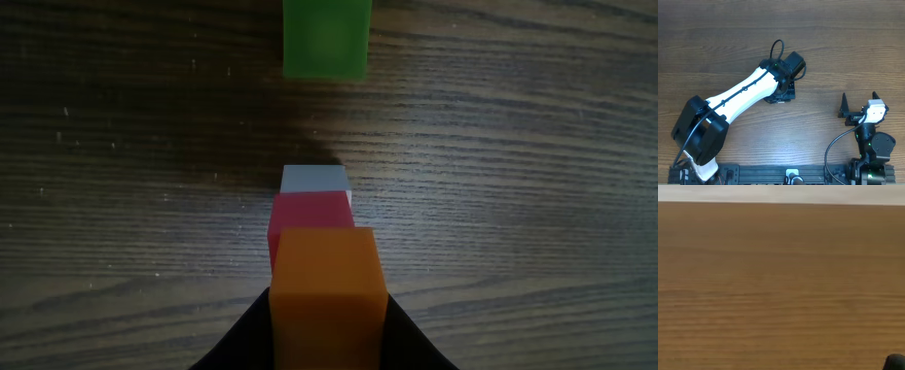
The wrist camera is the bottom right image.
From the camera, how far is pixel x=672, y=205 in mm? A rough figure will do. Reply in plain English.
Answer: Relative to the camera, pixel x=672, y=205 sits at a depth of 595 mm.
From the camera, how far is pixel x=766, y=261 in mm? A rough figure will do. Reply in plain English.
Answer: Relative to the camera, pixel x=766, y=261 sits at a depth of 476 mm.
From the camera, how far is pixel x=805, y=276 in mm? A rough figure will do. Reply in plain English.
Answer: Relative to the camera, pixel x=805, y=276 sits at a depth of 457 mm.
From the camera, how far is pixel x=781, y=298 in mm? A rough figure will do. Reply in plain English.
Answer: Relative to the camera, pixel x=781, y=298 sits at a depth of 416 mm.
